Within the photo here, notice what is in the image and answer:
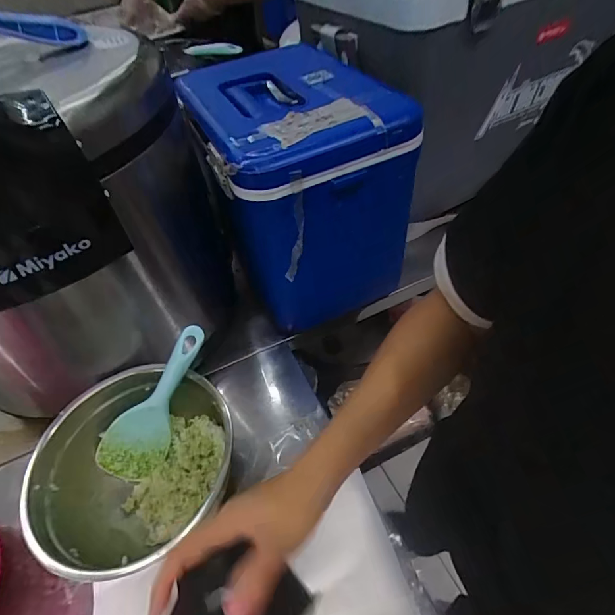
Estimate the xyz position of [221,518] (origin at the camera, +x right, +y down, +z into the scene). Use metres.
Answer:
(-0.061, 0.150, 0.283)

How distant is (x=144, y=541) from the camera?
409mm

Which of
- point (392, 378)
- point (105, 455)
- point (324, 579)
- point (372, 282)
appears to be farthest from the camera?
point (372, 282)

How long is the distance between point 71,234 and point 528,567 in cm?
79.5

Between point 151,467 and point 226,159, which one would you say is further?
point 151,467

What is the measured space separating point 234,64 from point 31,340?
0.455 meters

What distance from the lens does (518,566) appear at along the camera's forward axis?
64.9 cm

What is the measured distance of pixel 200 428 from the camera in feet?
1.418

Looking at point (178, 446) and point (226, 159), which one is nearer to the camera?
point (226, 159)

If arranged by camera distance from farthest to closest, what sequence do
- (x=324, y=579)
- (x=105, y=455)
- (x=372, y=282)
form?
(x=372, y=282)
(x=105, y=455)
(x=324, y=579)

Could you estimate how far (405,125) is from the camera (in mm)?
411

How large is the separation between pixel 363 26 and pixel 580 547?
850 mm

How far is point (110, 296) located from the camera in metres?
0.442

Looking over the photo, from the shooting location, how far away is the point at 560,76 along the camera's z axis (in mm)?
623

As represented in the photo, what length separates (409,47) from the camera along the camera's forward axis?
0.454m

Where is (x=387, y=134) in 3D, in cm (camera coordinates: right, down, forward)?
(8.1, -17.6, 40.4)

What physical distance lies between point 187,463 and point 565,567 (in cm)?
61.8

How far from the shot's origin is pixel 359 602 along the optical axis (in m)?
0.363

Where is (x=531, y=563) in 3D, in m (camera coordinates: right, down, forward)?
(0.365, 0.418, 0.646)

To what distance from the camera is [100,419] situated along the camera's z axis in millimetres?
434

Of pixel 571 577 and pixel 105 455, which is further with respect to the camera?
pixel 571 577

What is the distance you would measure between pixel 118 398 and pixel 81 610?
19.8 centimetres

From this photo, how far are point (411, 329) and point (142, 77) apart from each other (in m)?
0.337
